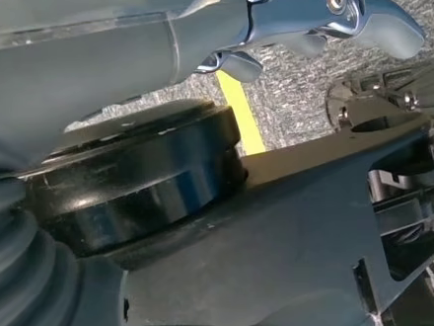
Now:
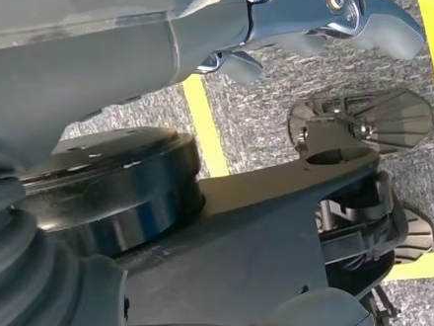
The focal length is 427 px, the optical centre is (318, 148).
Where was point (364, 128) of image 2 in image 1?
[408, 99]
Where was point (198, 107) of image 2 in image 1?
[234, 97]
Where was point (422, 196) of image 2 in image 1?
out of view
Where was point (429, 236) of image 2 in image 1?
out of view
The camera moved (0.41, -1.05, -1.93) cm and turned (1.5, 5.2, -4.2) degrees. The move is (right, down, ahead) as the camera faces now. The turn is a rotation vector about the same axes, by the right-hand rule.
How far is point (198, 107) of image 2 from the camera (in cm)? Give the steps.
In image 1: (234, 97)
Lens distortion: small
With the camera's turn undone = (234, 97) rotated by (-1.5, -5.2, 4.2) degrees = (197, 100)
Shift in y = 100 - 107 = -7 px, too small to triangulate
Depth ≈ 68.0 cm
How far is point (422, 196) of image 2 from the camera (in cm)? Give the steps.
In image 1: out of view, so can't triangulate
Depth ≈ 62.9 cm
